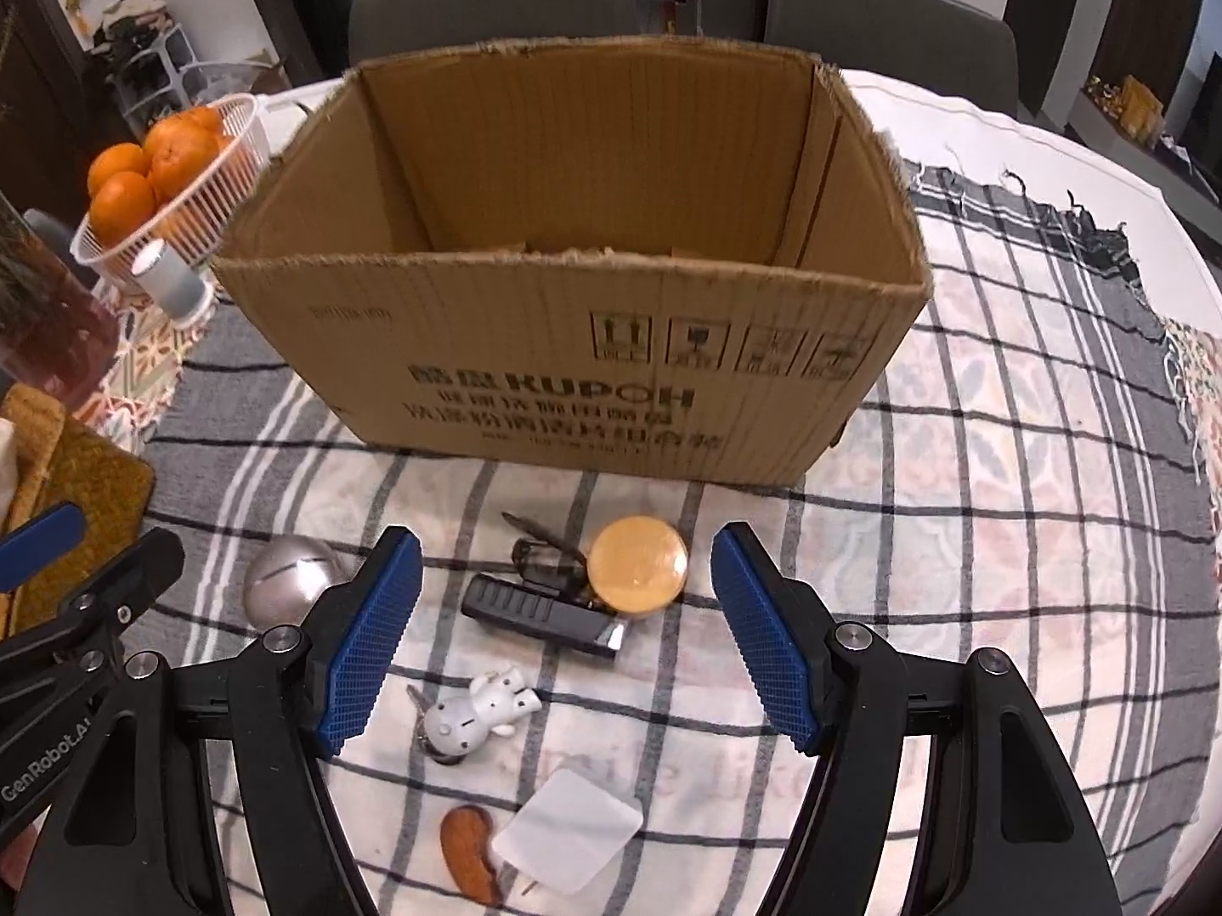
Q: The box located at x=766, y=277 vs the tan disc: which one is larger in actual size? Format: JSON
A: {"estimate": "box"}
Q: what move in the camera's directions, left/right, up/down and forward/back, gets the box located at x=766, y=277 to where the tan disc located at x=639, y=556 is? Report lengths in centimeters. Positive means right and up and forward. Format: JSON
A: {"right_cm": -1.9, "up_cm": -9.1, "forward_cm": 8.1}
